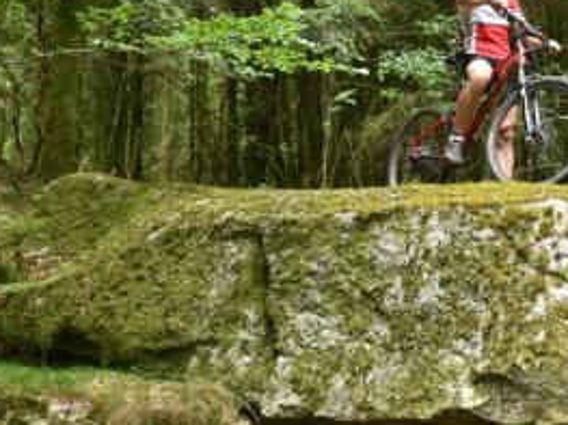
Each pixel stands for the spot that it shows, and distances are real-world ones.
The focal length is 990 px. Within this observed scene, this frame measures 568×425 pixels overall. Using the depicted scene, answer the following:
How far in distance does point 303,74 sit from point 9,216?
5.71 m

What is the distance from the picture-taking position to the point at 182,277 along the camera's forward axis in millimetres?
5449

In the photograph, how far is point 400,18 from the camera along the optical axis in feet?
38.6

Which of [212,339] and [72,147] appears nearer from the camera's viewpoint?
[212,339]

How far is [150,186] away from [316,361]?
2.98m

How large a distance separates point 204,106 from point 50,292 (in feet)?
33.2

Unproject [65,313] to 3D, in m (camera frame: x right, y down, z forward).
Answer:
(-1.19, 0.55, 5.77)

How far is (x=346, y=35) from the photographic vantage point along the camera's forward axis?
11026 millimetres

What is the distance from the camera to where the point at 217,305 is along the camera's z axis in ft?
17.2

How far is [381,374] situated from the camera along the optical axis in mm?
4733

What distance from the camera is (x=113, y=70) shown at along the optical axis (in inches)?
660

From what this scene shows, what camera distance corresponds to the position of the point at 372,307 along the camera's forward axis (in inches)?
191

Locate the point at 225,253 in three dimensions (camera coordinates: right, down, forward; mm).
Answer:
(-299, 214, 5350)

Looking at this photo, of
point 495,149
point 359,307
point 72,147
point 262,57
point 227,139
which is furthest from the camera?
point 227,139

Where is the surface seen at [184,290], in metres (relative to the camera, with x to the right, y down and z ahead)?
(-0.51, 0.41, 5.40)

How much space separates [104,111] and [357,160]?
7.63 metres

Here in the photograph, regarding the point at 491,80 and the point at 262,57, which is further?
the point at 262,57

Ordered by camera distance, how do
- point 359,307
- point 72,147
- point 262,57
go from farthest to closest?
point 72,147
point 262,57
point 359,307

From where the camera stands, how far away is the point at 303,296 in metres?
5.01

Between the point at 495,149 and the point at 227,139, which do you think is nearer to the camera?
the point at 495,149

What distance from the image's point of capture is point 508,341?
4491mm

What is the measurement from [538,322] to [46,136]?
10.2 m

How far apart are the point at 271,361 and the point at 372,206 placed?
92 cm
